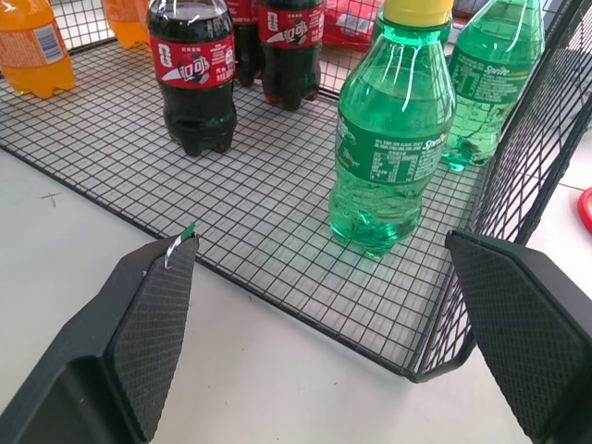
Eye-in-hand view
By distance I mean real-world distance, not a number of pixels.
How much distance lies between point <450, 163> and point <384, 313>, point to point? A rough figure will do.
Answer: 0.18 meters
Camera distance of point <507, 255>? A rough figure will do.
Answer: 0.08 meters
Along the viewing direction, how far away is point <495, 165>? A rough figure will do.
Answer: 0.34 meters
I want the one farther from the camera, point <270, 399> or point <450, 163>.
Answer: point <450, 163>
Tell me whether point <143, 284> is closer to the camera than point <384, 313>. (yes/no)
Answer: yes
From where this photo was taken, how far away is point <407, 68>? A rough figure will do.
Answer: 0.18 meters
